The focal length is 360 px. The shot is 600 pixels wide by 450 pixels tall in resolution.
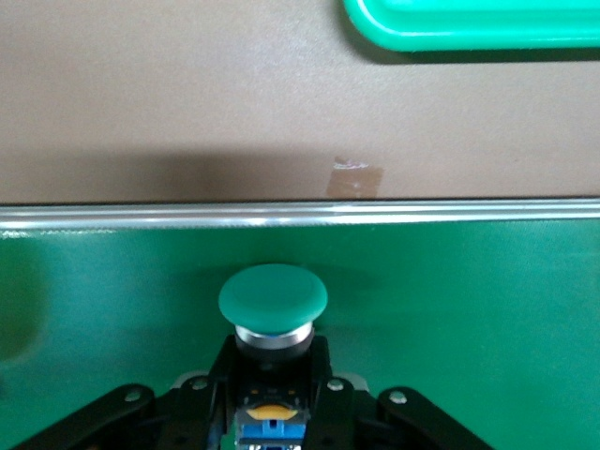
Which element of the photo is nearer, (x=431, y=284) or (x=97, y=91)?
(x=431, y=284)

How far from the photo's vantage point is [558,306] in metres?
0.160

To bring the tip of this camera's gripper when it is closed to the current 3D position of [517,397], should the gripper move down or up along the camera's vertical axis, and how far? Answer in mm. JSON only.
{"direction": "down", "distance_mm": 23}

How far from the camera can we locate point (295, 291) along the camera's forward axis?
136 mm

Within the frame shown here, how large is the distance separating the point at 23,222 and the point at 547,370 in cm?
23.7

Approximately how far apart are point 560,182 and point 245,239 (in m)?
0.196

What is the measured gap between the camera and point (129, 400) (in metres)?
0.107

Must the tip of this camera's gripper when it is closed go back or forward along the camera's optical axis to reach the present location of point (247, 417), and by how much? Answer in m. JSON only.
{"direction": "back", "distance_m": 0.033}

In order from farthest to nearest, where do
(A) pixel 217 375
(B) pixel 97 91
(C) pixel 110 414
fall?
(B) pixel 97 91, (A) pixel 217 375, (C) pixel 110 414

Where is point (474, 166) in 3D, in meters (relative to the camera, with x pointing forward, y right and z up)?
(0.212, 0.101, 0.035)

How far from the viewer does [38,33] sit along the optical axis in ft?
0.595

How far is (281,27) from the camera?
7.30 inches

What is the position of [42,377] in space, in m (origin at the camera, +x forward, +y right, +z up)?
(0.158, -0.114, -0.066)

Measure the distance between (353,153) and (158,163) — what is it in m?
0.110

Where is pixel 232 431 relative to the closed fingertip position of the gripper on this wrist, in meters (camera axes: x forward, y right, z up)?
(0.003, -0.021, -0.035)

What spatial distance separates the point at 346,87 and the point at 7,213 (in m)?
0.168

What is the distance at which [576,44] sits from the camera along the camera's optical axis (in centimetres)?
17.4

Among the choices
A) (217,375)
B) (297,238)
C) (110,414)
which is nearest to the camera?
(110,414)

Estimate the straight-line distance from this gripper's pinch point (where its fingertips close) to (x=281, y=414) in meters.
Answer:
0.038

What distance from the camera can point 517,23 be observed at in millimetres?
174

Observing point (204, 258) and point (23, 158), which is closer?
point (204, 258)

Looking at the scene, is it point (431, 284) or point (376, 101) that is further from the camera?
point (376, 101)

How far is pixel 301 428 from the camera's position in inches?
5.26

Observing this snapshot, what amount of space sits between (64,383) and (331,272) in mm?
129

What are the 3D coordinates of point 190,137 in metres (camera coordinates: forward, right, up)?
(0.200, -0.062, 0.049)

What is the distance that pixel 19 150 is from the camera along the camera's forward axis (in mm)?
198

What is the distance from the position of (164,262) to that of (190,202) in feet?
0.239
